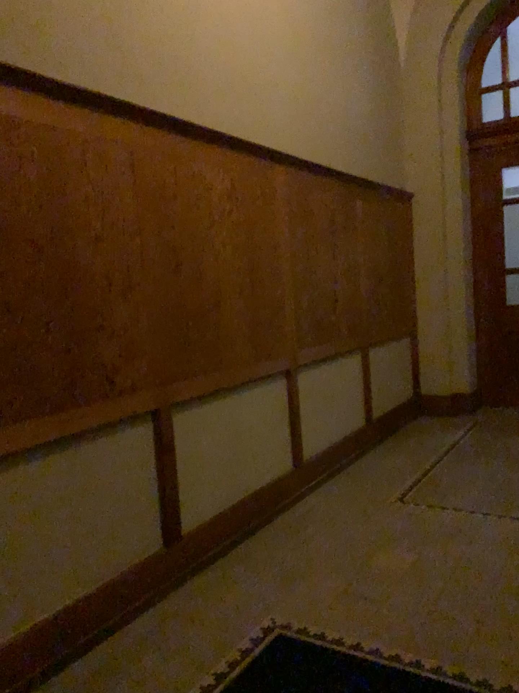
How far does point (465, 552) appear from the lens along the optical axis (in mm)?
2938

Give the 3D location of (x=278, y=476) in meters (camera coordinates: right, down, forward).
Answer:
(0.13, 0.88, 3.70)

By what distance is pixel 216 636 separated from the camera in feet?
7.73

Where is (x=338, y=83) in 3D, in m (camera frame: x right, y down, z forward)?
(0.64, -2.04, 4.64)

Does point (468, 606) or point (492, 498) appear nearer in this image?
point (468, 606)

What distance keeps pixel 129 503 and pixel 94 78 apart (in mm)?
1863

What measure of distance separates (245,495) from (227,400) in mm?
593

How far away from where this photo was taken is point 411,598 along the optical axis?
2545 millimetres

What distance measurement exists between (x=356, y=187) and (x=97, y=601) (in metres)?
3.63

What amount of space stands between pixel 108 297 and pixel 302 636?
62.8 inches

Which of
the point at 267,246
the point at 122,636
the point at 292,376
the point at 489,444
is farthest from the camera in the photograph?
the point at 489,444

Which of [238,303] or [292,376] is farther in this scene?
[292,376]

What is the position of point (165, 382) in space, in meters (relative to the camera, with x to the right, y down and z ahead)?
(-0.45, 0.21, 2.80)

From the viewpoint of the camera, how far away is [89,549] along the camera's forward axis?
7.90 feet

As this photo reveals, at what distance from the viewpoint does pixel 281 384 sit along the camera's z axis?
374cm

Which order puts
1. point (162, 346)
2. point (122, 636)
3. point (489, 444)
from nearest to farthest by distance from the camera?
point (122, 636), point (162, 346), point (489, 444)

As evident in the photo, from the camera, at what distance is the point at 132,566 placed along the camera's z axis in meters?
2.61

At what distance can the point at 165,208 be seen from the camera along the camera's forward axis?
2.80 meters

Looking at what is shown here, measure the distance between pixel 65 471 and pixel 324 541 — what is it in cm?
153

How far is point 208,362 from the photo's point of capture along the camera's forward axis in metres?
3.08

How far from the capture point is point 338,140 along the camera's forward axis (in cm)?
457

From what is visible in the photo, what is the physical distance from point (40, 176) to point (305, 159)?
227cm

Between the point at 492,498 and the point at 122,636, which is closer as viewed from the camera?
the point at 122,636
